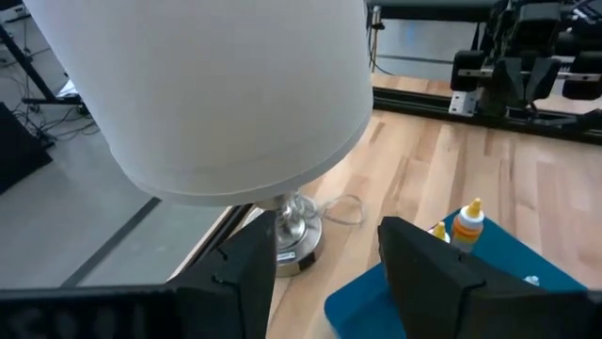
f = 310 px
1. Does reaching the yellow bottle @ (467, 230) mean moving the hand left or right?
Right
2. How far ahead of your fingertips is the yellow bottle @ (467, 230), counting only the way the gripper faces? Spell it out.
Thirty-one centimetres
